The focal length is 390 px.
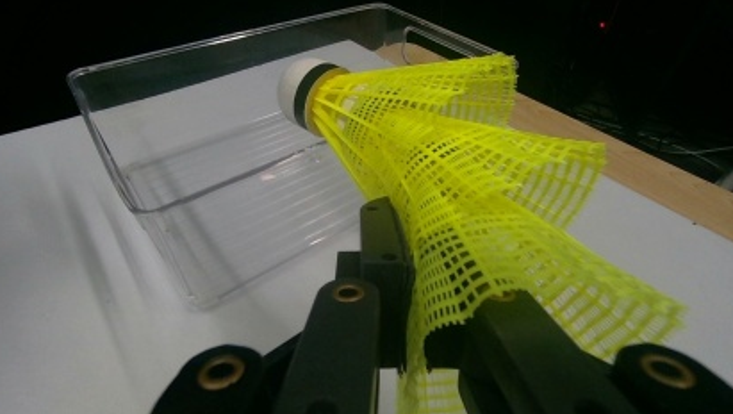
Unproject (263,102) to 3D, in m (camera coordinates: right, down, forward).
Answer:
(-0.099, -0.100, 0.372)

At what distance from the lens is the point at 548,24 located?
1.263 metres

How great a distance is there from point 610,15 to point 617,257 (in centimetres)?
172.8

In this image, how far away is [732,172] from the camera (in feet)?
4.158

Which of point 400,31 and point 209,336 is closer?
point 209,336

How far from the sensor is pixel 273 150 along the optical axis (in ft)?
1.040

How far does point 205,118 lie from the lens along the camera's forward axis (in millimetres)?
348

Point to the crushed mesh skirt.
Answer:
[473,197]

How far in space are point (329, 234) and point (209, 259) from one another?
75mm

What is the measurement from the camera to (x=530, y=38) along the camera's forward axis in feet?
4.309

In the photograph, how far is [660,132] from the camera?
4.477ft

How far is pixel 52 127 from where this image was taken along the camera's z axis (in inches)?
12.94

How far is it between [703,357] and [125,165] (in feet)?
1.282

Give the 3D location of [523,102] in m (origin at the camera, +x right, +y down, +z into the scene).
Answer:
(0.172, -0.114, 0.421)

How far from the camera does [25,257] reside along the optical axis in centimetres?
23.4

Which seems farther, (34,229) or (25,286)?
(34,229)

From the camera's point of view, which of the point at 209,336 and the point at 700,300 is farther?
the point at 700,300

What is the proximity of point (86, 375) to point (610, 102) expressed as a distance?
73.56 inches
